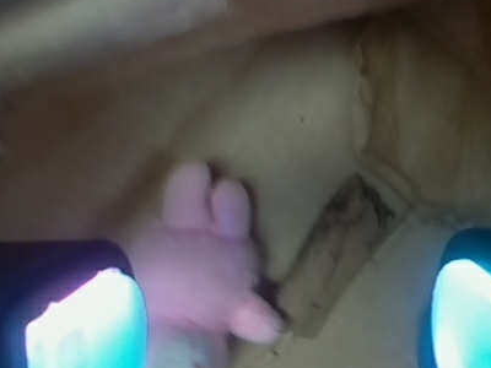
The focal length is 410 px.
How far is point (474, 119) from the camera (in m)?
0.144
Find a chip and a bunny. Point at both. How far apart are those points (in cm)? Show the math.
Chip: pixel (333, 249), depth ≈ 13.4 cm
Bunny: pixel (209, 255), depth ≈ 12.4 cm
Gap in the image plane ≈ 4.0 cm
Depth gap = 13.4 - 12.4 = 1.0 cm
Distance = √(gap in the image plane² + depth gap²) = √(4.0² + 1.0²) = 4.1 cm
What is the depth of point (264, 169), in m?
0.148
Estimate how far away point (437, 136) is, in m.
0.143
